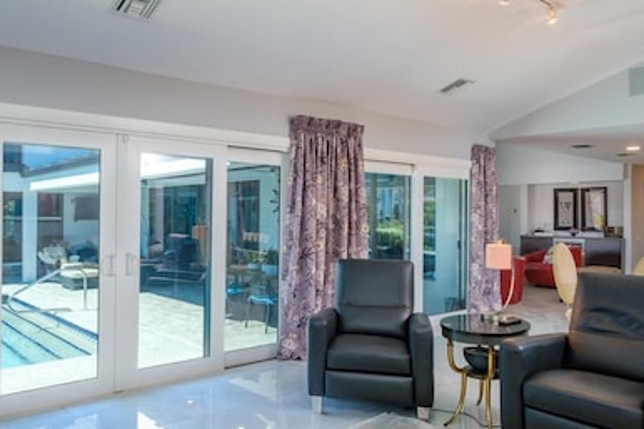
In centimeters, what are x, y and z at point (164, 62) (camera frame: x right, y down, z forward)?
(-119, -114, 388)

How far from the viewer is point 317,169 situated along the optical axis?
5156 millimetres

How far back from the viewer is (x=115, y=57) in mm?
3654

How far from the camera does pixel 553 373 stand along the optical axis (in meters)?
3.36

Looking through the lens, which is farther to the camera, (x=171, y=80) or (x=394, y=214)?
(x=394, y=214)

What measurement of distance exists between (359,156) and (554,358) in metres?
2.76

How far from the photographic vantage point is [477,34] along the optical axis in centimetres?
477

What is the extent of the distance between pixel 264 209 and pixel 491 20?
249 cm

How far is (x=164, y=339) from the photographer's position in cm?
436

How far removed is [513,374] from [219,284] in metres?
2.44

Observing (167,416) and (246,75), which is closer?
(167,416)

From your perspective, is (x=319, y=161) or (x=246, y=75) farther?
(x=319, y=161)

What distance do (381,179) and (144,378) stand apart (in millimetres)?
3460

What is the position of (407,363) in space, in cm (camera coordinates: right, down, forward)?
(55, 99, 372)

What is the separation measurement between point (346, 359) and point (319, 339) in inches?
8.9

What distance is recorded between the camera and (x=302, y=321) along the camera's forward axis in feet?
16.6

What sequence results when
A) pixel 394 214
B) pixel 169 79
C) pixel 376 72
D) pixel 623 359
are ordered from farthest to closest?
pixel 394 214 → pixel 376 72 → pixel 169 79 → pixel 623 359

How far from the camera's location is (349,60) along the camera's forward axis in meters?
4.62

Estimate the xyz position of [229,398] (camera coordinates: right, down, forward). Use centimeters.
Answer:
(-70, 136, 394)

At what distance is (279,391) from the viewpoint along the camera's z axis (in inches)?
163

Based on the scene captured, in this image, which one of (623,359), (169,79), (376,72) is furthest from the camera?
(376,72)

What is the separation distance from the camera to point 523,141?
7634 mm

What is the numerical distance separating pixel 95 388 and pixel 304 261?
83.6 inches
